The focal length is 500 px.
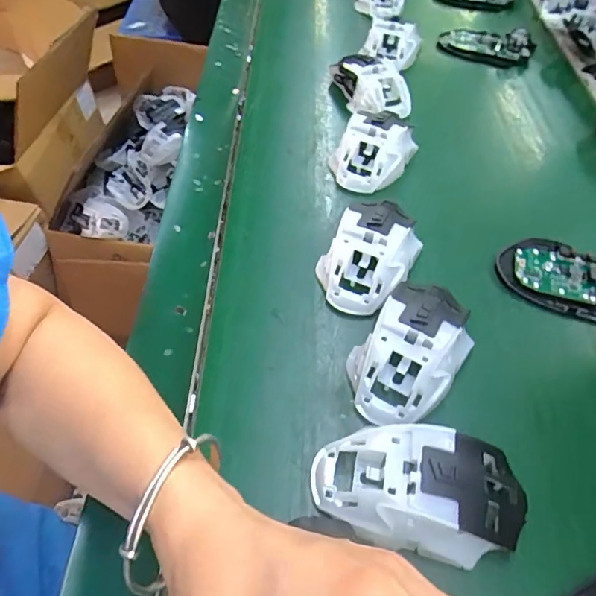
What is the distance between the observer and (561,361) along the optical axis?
14.89 inches

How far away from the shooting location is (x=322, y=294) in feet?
1.27

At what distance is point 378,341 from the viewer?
0.33 m

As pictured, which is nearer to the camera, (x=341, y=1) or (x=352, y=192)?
(x=352, y=192)

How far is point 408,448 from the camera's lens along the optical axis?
281mm

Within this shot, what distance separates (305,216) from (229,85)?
22.7cm

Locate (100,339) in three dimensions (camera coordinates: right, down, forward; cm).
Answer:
(-12.1, 2.5, 30.4)

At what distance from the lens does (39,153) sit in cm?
111.1

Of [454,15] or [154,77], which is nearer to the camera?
[454,15]

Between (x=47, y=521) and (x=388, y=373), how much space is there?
32.5 cm

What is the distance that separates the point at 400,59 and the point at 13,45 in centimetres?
193.6

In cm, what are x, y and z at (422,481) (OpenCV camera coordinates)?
(6.6, 9.8, 26.5)

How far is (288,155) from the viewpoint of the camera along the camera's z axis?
1.678 ft

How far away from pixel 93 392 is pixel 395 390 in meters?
0.18

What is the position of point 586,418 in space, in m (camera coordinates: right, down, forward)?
(0.221, 0.092, 0.381)

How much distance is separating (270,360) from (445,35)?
1.717ft

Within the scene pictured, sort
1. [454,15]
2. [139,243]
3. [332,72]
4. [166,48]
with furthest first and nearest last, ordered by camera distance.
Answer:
1. [166,48]
2. [139,243]
3. [454,15]
4. [332,72]

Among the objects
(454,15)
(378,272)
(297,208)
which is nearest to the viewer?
(378,272)

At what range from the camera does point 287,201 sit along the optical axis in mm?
459

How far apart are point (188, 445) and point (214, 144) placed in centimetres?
36.5

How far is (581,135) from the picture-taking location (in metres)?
0.55

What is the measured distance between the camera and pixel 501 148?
1.692 feet

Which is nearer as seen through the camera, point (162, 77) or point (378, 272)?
point (378, 272)
